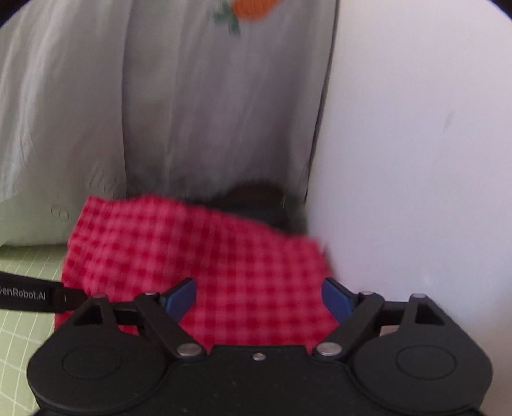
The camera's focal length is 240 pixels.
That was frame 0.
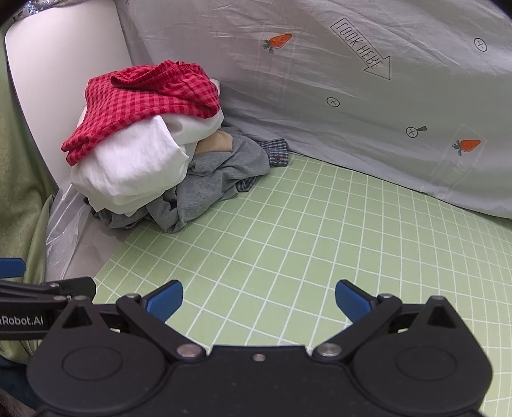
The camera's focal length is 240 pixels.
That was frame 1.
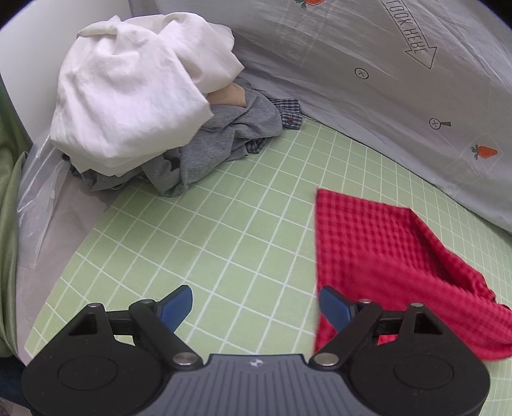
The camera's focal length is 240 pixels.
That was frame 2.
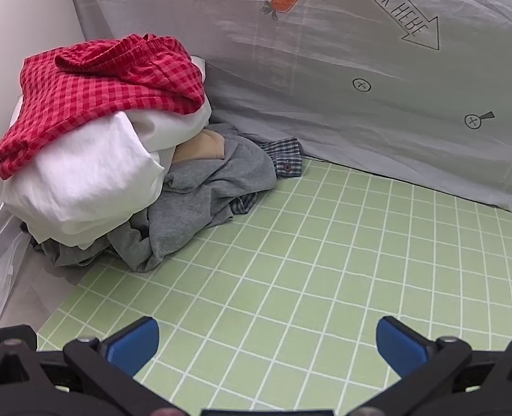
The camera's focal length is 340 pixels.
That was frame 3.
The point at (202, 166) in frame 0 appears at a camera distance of nine inches.
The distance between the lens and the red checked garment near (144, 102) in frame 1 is eleven inches.
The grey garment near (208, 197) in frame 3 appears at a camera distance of eighteen inches.
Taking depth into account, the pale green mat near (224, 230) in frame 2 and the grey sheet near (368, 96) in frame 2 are sixteen inches apart.
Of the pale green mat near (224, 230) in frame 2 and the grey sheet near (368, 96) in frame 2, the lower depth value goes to the pale green mat.
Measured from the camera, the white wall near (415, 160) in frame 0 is four inches away.
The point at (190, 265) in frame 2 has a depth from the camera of twelve inches.
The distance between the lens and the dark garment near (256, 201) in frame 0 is eleven inches.
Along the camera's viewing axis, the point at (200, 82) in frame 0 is seven inches out.
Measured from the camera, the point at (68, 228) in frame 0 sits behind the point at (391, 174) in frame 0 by five inches.
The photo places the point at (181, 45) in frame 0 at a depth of six inches.
